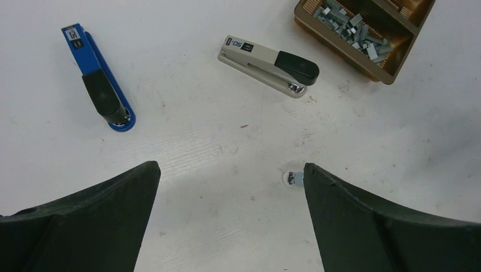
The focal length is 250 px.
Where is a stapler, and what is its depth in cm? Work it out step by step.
Position in the image: (285, 71)
Edges: (224, 41), (312, 84)
Size in pixels = sqrt((312 - 224)**2 + (84 - 41)**2) = 98 px
Real size ~ 14.4 cm
Depth = focal length * real size / size in pixels = 250 * 14.4 / 98 = 36.7 cm
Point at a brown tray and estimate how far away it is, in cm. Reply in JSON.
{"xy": [395, 17], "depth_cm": 41.0}
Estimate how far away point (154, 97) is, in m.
0.363
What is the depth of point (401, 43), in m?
0.428
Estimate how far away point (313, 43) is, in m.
0.428
